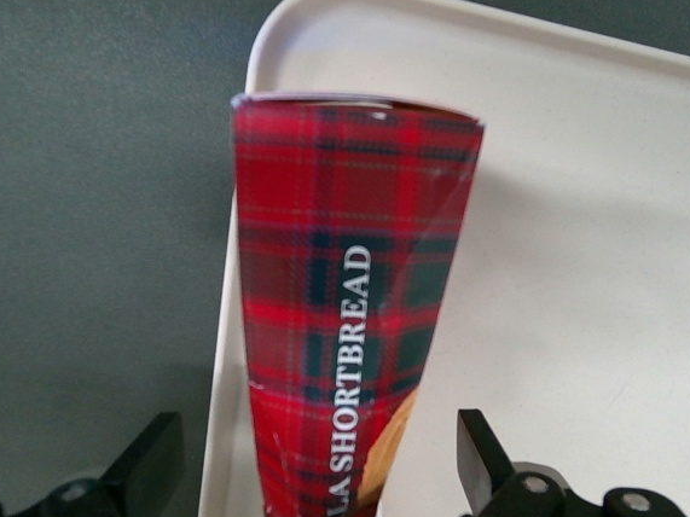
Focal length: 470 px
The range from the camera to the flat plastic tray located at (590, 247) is 20 cm.
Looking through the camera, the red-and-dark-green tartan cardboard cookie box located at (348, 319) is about 8 cm away.
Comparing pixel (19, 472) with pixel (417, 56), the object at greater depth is pixel (19, 472).
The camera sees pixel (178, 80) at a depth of 17 cm.
